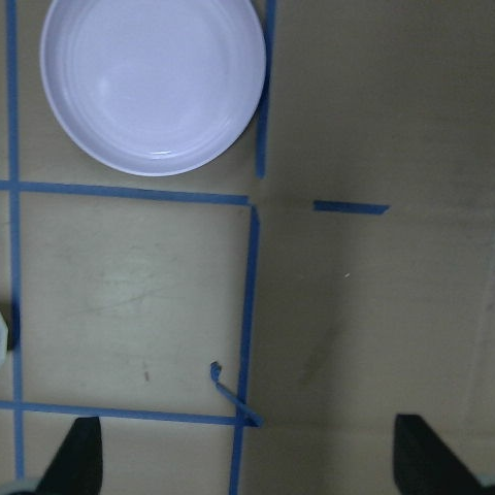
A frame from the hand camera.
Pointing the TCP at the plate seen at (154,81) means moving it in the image up.
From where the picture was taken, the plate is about forty-five centimetres away.
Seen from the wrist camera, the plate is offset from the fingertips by seven centimetres left.
